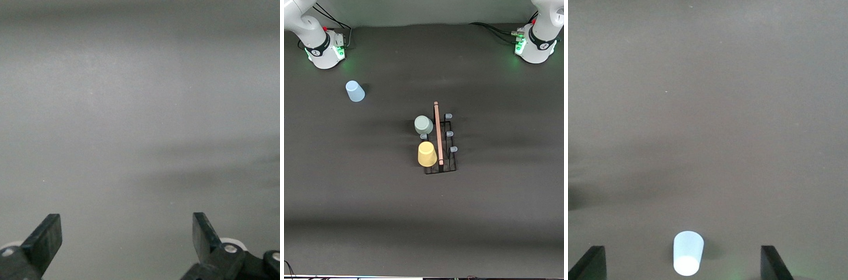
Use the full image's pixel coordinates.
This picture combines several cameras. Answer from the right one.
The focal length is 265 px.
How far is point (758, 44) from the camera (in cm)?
49.6
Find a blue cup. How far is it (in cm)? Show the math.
Pixel: (687, 252)
Edges: (688, 231), (688, 276)
Size in the image = 276 - 231 = 45 px
Physical size ≈ 10.5 cm
Distance = focal length × physical size / size in the image = 265 × 10.5 / 45 = 61.8 cm
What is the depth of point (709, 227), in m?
0.654
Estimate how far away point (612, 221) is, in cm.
65.6
